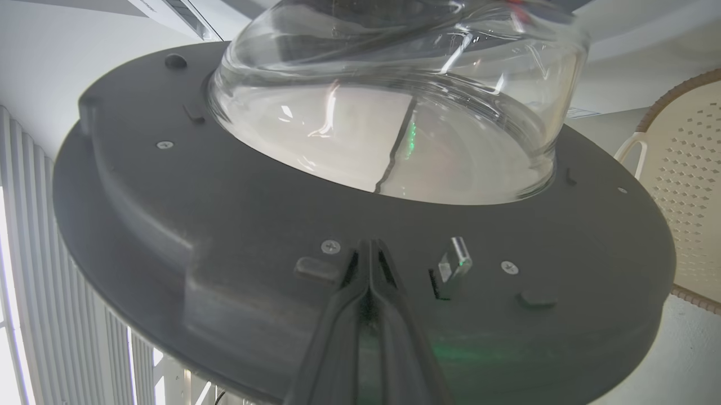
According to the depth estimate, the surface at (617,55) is 28.0 centimetres from the camera.
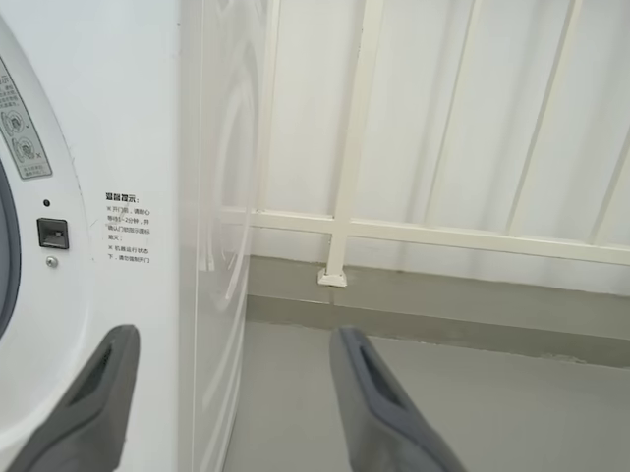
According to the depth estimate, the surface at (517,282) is 144.2 centimetres from the camera.
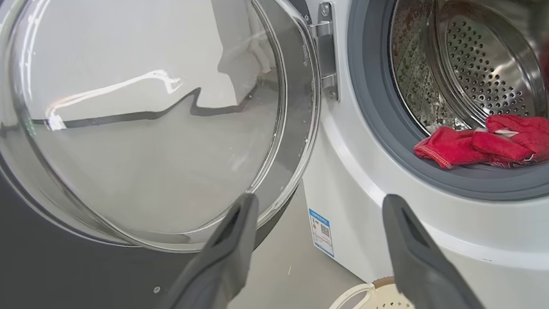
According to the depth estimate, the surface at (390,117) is 46.0 centimetres from the camera.
